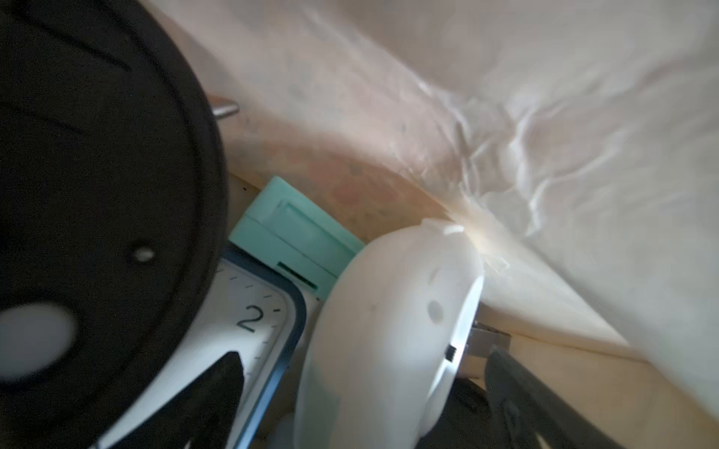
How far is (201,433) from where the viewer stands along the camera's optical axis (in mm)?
78

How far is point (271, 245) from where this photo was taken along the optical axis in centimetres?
10.1

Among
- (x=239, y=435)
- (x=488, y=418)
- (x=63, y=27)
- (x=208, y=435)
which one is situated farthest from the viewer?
(x=488, y=418)

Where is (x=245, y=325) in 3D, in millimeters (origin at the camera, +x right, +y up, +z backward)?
(-54, -45, -116)

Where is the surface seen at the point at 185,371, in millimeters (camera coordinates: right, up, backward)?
(-74, -58, -105)

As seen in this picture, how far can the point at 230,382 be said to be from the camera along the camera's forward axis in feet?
0.29

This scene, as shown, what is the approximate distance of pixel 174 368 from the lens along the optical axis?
0.339 ft

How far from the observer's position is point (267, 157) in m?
0.12

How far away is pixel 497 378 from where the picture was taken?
0.285ft

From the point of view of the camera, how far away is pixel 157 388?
10.0 centimetres

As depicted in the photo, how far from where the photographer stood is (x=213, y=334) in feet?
0.36

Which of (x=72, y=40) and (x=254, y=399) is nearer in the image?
(x=72, y=40)

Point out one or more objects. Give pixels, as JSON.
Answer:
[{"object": "black round alarm clock", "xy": [97, 175]}]

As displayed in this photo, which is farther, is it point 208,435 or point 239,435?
point 239,435

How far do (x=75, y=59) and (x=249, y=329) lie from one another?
0.331ft

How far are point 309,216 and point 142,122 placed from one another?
0.06 metres
